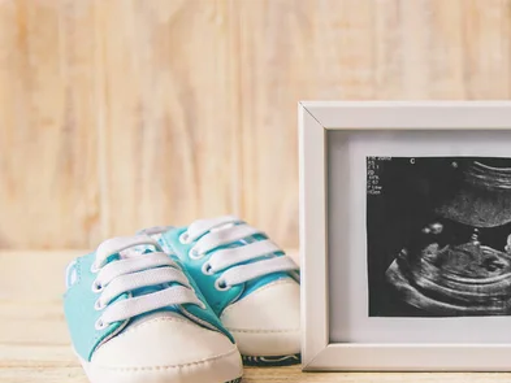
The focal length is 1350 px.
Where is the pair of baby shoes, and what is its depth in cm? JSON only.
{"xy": [182, 310], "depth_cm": 54.0}
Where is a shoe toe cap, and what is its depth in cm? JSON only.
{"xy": [163, 358], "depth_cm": 51.5}
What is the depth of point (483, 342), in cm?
57.1
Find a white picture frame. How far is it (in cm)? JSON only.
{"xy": [485, 121], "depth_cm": 56.3}
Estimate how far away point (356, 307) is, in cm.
57.4
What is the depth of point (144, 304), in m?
0.535
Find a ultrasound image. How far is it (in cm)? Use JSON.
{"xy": [493, 235], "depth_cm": 56.7}
